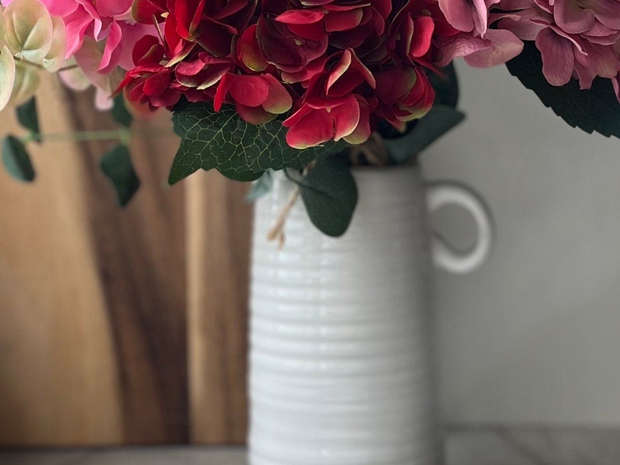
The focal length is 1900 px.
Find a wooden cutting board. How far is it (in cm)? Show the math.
Pixel: (110, 292)
Edges: (55, 78), (138, 440)
Size in the image = sqrt((138 - 55)^2 + (440 - 78)^2) = 371 px
Actual size: about 24.0 cm
Distance from the camera = focal length * actual size / size in the image = 1900 * 24.0 / 371 = 122.9 cm
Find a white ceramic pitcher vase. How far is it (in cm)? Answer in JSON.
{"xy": [350, 362], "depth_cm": 104.5}
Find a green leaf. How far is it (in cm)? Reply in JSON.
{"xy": [596, 109], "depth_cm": 94.2}
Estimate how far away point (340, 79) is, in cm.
89.2
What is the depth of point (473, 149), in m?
1.24
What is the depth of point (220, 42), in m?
0.89
